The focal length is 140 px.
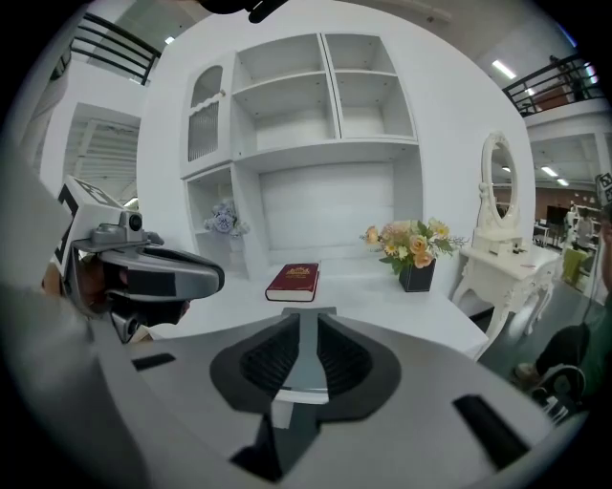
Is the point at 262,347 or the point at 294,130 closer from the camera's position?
the point at 262,347

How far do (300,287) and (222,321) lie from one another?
0.885 ft

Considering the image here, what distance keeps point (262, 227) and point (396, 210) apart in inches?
27.51

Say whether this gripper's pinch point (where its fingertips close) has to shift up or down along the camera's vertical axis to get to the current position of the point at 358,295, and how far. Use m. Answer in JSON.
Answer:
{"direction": "down", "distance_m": 0.118}

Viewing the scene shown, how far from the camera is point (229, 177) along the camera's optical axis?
0.618m

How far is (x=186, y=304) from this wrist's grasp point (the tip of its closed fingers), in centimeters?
11.9

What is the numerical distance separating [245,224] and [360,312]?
0.472m

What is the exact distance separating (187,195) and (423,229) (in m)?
0.884

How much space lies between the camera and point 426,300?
14.42 inches

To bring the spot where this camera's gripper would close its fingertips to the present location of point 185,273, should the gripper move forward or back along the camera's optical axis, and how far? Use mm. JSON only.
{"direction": "back", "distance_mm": 18}

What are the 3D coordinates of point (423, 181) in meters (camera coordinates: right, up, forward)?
(0.415, 0.229, 0.425)

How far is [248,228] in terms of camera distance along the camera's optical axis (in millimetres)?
500

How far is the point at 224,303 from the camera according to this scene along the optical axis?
1.514 feet

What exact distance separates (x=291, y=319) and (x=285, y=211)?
708 millimetres

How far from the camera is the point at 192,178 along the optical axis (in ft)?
1.674

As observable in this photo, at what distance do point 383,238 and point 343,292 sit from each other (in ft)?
0.782

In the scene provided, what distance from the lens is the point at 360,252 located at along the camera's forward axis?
761mm

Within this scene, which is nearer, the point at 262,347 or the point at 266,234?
the point at 262,347

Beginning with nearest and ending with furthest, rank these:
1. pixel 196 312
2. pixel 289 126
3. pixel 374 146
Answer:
pixel 196 312, pixel 374 146, pixel 289 126

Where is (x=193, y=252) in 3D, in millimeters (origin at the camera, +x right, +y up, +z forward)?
(-855, -60, 897)

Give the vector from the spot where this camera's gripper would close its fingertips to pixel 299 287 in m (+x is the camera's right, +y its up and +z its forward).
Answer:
(-0.025, -0.086, 0.352)

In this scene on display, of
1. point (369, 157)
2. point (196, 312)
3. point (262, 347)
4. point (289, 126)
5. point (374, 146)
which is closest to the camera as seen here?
point (262, 347)

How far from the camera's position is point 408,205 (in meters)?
0.545

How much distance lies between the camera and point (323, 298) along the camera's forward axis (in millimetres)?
460

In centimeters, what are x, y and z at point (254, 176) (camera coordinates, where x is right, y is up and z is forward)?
(-27.6, 34.5, 66.3)

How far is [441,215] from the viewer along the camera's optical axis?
0.681 meters

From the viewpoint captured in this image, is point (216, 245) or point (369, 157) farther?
point (216, 245)
